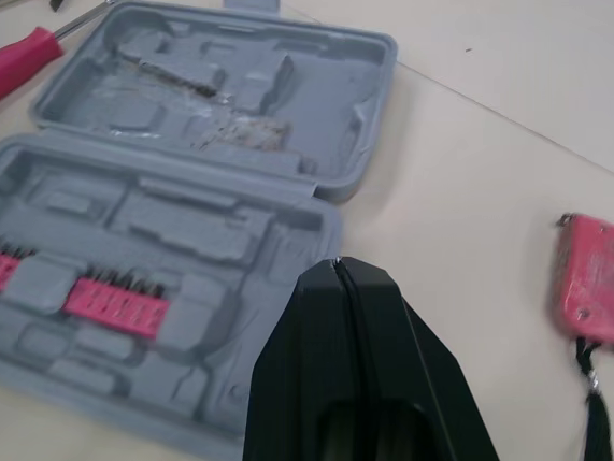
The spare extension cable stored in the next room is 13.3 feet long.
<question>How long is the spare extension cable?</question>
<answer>13.3 feet</answer>
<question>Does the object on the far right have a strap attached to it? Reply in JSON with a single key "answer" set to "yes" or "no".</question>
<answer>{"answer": "yes"}</answer>
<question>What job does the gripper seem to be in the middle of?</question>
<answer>Possibly packing or unpacking tools</answer>
<question>From the camera, how far is the tape measure at (598,296)? Tell me briefly.</question>
<answer>It's roughly 195 millimeters from the lens.</answer>
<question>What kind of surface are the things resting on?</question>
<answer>A plain off-white surface</answer>
